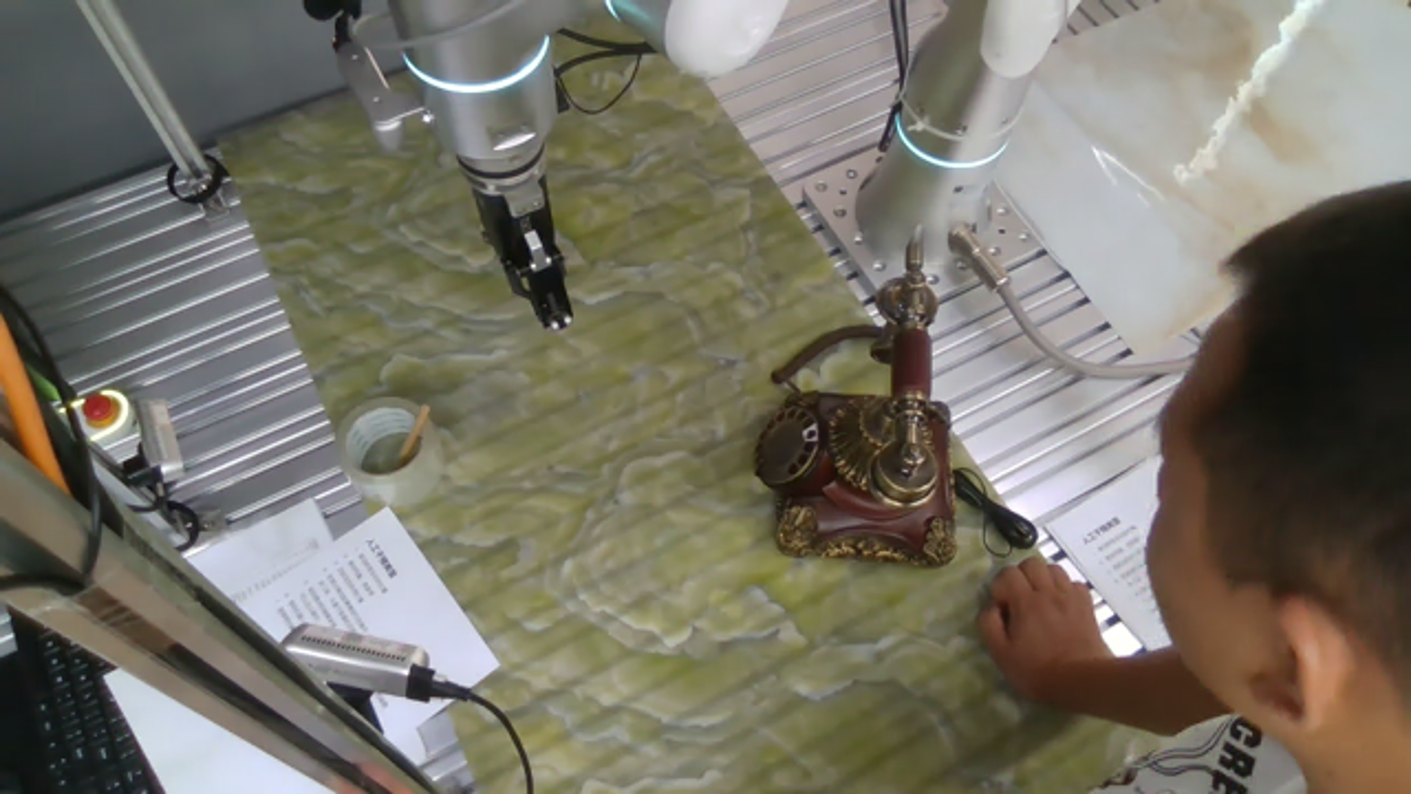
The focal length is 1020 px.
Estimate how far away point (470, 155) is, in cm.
74.4
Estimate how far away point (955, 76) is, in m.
0.989
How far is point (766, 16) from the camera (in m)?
0.652
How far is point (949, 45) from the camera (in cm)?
97.5
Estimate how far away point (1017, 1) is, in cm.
88.0
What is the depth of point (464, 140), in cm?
73.0
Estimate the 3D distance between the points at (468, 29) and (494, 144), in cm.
10.7
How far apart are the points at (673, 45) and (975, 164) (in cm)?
54.8
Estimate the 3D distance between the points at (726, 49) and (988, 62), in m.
0.413
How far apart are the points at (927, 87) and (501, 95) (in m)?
0.499
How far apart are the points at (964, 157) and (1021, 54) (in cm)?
14.2
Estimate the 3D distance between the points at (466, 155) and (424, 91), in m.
0.055
